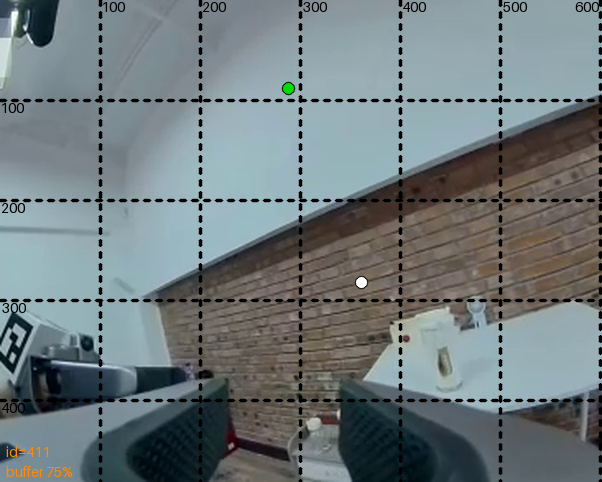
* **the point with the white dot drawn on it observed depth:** 113.9 centimeters
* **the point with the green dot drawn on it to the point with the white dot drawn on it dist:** 109.0 centimeters
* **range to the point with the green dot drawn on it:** 124.0 centimeters
